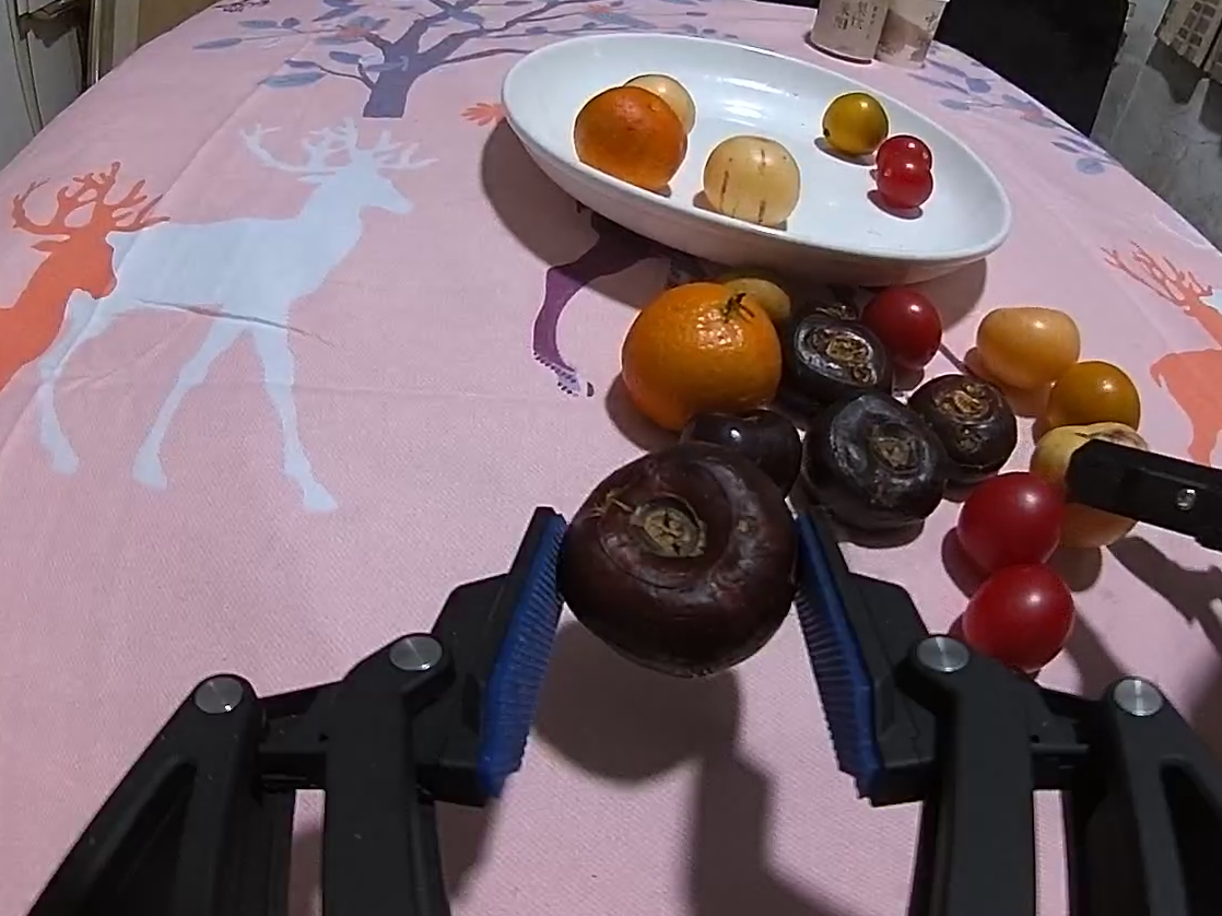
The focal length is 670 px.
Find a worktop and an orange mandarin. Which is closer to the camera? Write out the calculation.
Worktop: at (139, 516), depth: about 13.2 cm
Orange mandarin: at (630, 136), depth: about 25.5 cm
Compare the depths: 13.2 < 25.5
Answer: worktop
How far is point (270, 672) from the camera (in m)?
0.117
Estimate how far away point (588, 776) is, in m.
0.120
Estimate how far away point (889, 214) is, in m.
0.321
